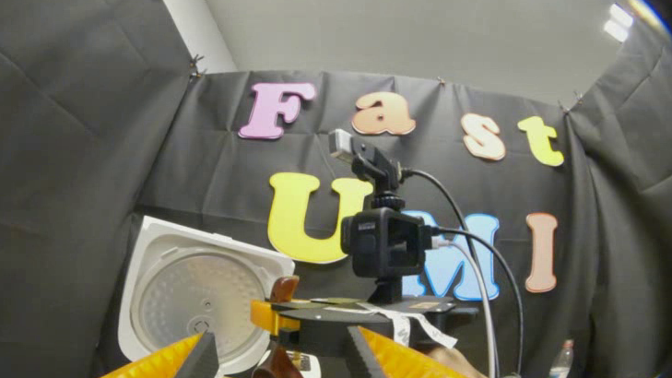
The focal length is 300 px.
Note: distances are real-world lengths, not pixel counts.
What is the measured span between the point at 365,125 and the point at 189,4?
5.836 feet

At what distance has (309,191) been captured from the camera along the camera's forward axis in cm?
96.8

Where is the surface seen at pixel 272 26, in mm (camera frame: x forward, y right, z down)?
(2122, -459, -1586)

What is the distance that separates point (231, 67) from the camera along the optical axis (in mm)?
2479

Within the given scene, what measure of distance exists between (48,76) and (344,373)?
1302 millimetres

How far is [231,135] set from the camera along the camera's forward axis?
1082 millimetres

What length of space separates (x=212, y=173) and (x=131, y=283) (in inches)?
30.76

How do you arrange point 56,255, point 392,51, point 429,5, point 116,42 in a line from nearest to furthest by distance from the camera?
1. point 56,255
2. point 116,42
3. point 429,5
4. point 392,51

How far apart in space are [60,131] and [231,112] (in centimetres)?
70.1

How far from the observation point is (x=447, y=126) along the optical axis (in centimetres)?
110.3

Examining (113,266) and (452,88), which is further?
(452,88)

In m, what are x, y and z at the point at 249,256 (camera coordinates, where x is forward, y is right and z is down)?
(0.395, -0.122, 0.109)

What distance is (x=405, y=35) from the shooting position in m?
2.071

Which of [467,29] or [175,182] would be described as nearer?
[175,182]

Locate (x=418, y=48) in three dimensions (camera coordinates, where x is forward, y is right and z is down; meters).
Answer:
(2.164, 0.748, -1.332)

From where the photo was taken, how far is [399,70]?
95.49 inches

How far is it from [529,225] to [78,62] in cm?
159.5

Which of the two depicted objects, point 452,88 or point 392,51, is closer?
point 452,88

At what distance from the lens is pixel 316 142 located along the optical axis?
1.084 metres

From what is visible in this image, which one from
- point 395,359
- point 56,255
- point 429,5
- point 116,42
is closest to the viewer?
point 395,359

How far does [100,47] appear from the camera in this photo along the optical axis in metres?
0.615

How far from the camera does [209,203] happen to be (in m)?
0.944

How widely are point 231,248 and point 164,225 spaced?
98 millimetres
